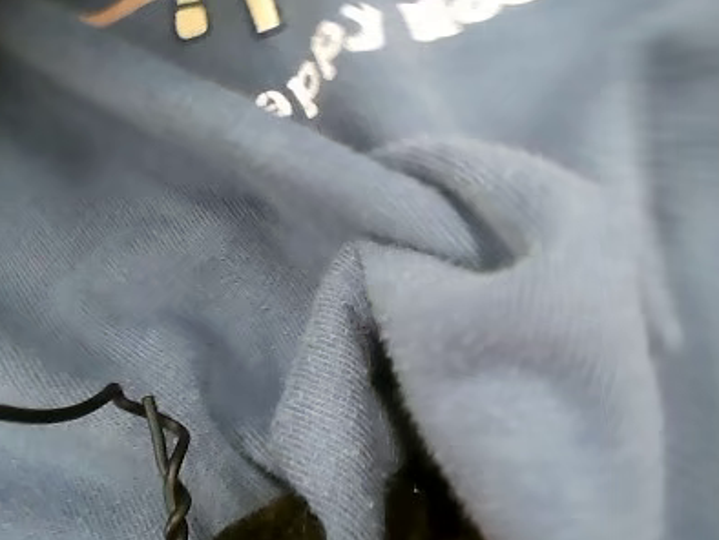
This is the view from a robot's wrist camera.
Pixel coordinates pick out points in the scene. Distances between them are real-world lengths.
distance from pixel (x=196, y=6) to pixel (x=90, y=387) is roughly 0.090 metres
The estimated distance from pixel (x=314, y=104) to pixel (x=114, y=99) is 0.044 metres.
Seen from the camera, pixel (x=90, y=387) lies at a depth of 0.120 metres.
